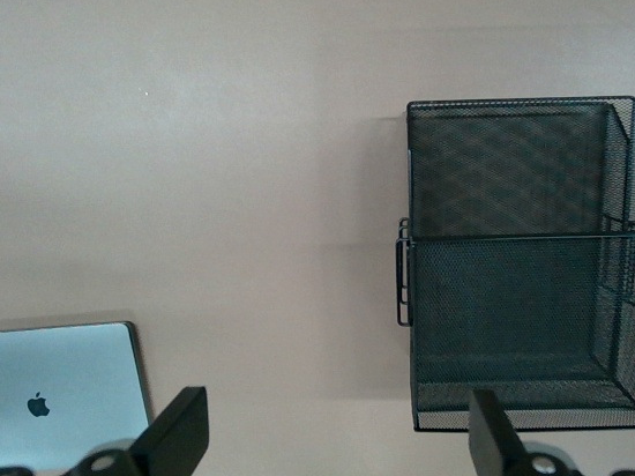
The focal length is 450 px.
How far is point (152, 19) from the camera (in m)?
0.533
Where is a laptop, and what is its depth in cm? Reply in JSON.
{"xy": [73, 385], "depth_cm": 62.0}
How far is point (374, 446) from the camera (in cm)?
62.8
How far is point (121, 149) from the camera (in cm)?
56.3
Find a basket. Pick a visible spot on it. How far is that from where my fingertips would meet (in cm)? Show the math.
Where the fingertips would meet: pixel (342, 400), depth ~ 16.4 cm
Basket: pixel (535, 255), depth ~ 56.6 cm
Ahead = object depth - fingertip depth = 56.6 - 16.4 = 40.2 cm
Right of the fingertips ~ 21.7 cm
Down from the fingertips ~ -3.7 cm
Distance = sqrt(ahead**2 + right**2 + down**2) = sqrt(40.2**2 + 21.7**2 + (-3.7)**2) = 45.8 cm
